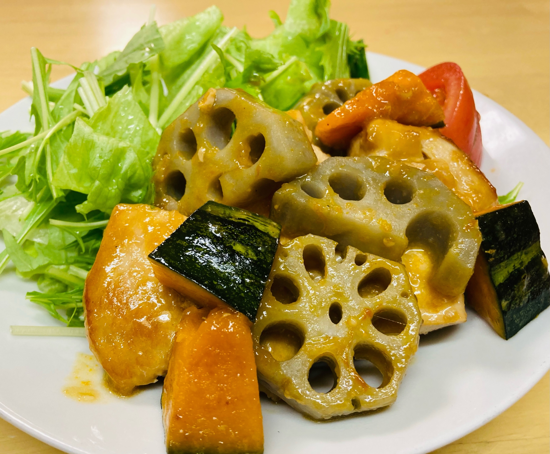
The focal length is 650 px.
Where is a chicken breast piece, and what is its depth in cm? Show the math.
Location: (132, 298)
Endpoints: (129, 392), (135, 204)
Span in pixels = √((135 - 129)² + (392 - 204)²) = 188 px
Actual span ≈ 5.3 cm
Depth = focal length · actual span / span in pixels = 650 · 5.3 / 188 = 18.3 cm
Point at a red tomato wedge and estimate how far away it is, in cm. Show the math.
Location: (456, 107)
Endpoints: (438, 64), (479, 164)
Span in pixels = √((479 - 438)² + (164 - 64)²) = 108 px
Actual span ≈ 4.0 cm
Depth = focal length · actual span / span in pixels = 650 · 4.0 / 108 = 24.1 cm
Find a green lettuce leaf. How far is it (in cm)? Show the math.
Location: (102, 170)
Endpoints: (65, 150), (146, 194)
Span in pixels = √((146 - 65)² + (194 - 150)²) = 92 px
Actual span ≈ 3.1 cm
Depth = focal length · actual span / span in pixels = 650 · 3.1 / 92 = 21.9 cm
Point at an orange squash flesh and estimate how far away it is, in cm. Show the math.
Location: (381, 104)
Endpoints: (315, 130), (430, 93)
Span in pixels = √((430 - 315)² + (130 - 93)²) = 121 px
Actual span ≈ 4.1 cm
Depth = focal length · actual span / span in pixels = 650 · 4.1 / 121 = 22.0 cm
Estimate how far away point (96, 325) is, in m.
0.183
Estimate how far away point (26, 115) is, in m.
0.253
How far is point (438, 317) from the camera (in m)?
0.189
